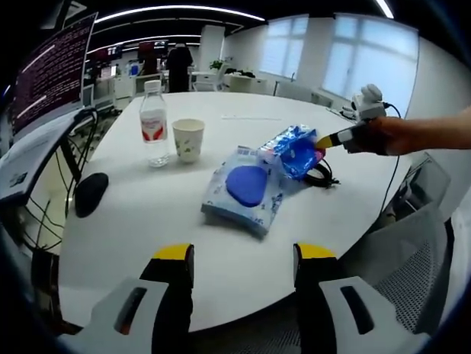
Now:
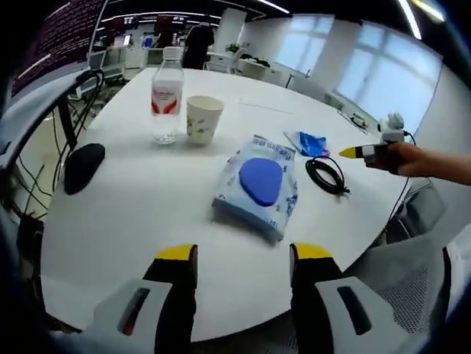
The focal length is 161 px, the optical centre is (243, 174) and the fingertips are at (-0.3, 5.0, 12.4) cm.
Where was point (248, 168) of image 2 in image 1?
[234, 176]
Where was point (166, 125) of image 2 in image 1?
[158, 149]
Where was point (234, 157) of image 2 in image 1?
[219, 169]
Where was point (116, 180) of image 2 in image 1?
[121, 201]
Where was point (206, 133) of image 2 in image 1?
[192, 152]
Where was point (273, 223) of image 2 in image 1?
[259, 220]
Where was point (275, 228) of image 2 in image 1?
[260, 224]
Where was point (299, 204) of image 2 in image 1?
[285, 201]
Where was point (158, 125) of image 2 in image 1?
[150, 150]
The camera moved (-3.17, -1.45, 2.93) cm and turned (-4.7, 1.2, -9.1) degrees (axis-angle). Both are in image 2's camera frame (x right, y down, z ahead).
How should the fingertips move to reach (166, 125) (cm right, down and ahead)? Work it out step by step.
Match in image 1: (158, 149)
Lens distortion: too large to triangulate
Depth by eye: about 24.4 cm
Right of the camera: about -13.2 cm
Down from the camera: about -8.4 cm
Offset = (right, down, depth) - fingertips = (-13.2, -8.4, 24.4) - (-0.3, 5.0, 12.4) = (-12.9, -13.4, 12.0) cm
Would closing now pinch that exact spot? no
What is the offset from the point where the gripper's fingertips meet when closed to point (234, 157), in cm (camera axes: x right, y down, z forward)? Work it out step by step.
Match in image 1: (219, 169)
Lens distortion: small
Corrected for the turn = (219, 169) rotated by (4.7, -1.2, 9.1) degrees = (218, 152)
Shift in x = 218 - 234 = -16 px
Pixels from centre = 218 - 243 = -25 px
Depth = (focal length * move right - pixels from centre * move ahead) / shift = (161 * (-3.17) - (-25) * 2.93) / (-16) = (-510.37 - (-73.25)) / (-16) = -437.12 / (-16) = 27.3 cm
Right of the camera = (x - centre x) * depth / focal length = (234 - 243) * 27.3 / 161 = -1.5 cm
Down from the camera = (y - centre y) * depth / focal length = (157 - 174) * 27.3 / 161 = -2.9 cm
Offset = (right, down, depth) - fingertips = (-1.5, -2.9, 27.3) - (-0.3, 5.0, 12.4) = (-1.2, -7.9, 14.9) cm
Would closing now pinch that exact spot? no
